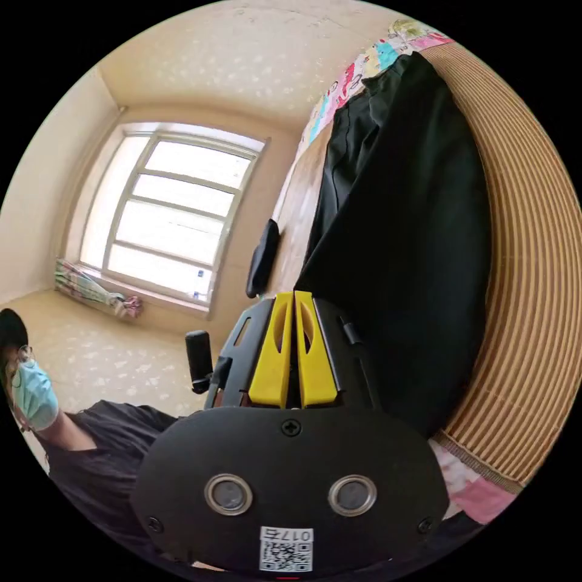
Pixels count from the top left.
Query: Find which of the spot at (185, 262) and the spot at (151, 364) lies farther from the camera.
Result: spot at (185, 262)
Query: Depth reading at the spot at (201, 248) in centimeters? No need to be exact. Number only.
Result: 151
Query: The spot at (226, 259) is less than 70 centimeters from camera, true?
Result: no
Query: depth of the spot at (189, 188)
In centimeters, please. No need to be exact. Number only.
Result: 136
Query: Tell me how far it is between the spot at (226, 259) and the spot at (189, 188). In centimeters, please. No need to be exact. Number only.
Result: 90
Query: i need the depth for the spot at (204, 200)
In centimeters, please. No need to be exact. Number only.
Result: 143
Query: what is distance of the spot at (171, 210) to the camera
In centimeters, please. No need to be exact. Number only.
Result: 135
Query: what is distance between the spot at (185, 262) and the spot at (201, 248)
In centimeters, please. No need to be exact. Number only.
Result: 21
